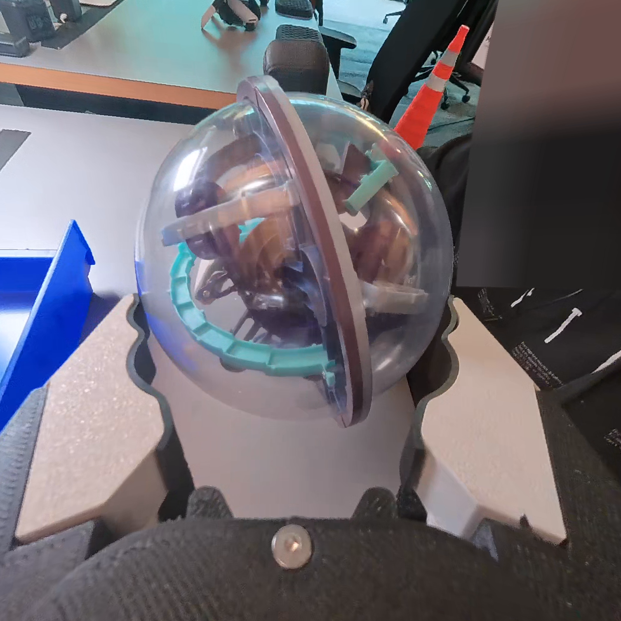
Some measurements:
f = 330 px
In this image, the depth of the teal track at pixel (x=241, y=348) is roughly 10.6 centimetres.
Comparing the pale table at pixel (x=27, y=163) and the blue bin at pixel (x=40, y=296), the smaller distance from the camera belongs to the blue bin.
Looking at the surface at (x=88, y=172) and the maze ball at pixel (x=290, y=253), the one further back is the surface at (x=88, y=172).
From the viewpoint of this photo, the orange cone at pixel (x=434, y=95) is 206.5 centimetres away.
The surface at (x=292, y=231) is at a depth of 9.4 centimetres.
